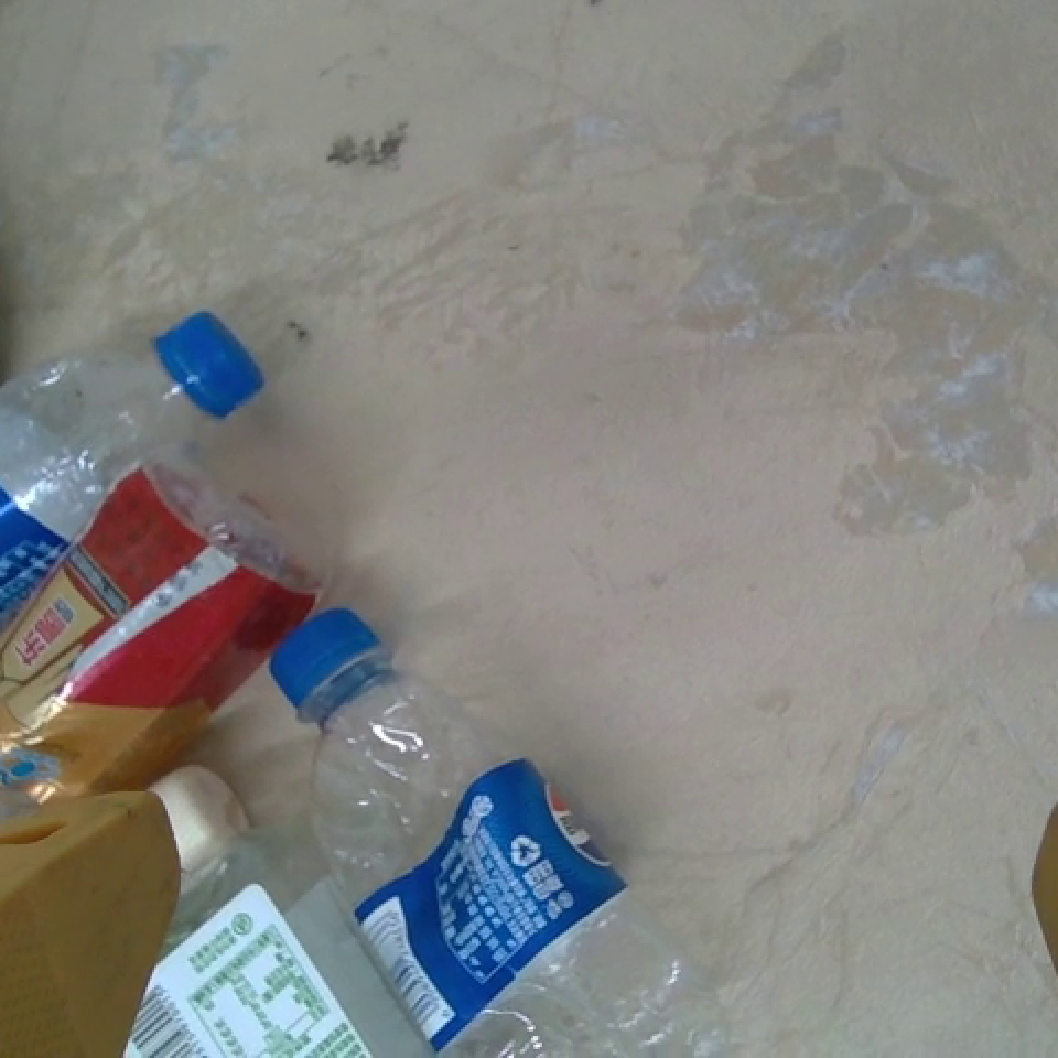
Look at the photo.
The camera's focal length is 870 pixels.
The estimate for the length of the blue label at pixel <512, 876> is 6.0 cm.
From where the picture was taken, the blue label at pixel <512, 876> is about 20.2 cm away.
